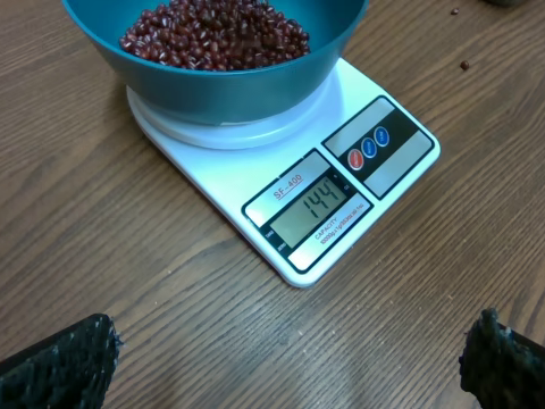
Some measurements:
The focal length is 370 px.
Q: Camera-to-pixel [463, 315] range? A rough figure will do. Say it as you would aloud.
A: Two hundred twenty-one millimetres.
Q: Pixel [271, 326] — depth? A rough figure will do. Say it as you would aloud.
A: Two hundred seventeen millimetres.
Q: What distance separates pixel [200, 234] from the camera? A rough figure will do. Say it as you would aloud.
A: Two hundred forty-two millimetres.
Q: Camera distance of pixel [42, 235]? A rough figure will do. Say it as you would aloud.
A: Two hundred forty millimetres.
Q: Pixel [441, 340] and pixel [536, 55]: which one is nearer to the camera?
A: Pixel [441, 340].
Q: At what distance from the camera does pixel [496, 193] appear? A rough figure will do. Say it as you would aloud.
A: Two hundred sixty millimetres.
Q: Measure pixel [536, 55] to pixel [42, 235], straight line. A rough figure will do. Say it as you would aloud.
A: Four hundred thirty-three millimetres.
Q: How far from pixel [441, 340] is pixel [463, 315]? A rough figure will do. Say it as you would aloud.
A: Twenty-three millimetres.
